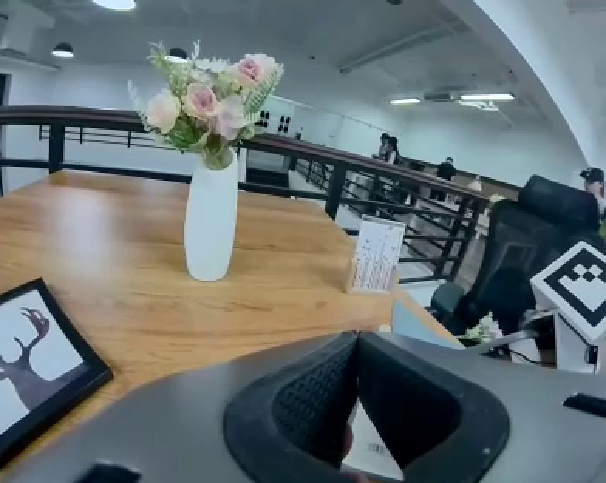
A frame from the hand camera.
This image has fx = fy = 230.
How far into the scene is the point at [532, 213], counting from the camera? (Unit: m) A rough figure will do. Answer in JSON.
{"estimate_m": 0.66}

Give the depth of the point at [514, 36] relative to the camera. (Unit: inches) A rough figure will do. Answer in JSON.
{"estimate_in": 34}

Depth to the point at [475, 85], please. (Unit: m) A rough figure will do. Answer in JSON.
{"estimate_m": 3.25}

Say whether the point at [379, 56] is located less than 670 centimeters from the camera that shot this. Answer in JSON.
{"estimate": true}

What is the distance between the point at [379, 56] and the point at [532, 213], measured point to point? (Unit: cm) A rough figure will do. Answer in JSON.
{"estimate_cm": 476}

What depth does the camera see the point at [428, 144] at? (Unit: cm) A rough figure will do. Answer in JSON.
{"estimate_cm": 447}

